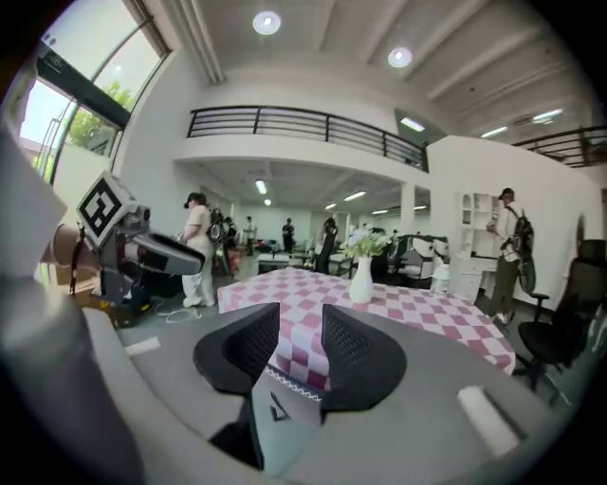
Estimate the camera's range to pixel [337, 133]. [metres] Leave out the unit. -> 2.751
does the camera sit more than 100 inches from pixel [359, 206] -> Yep
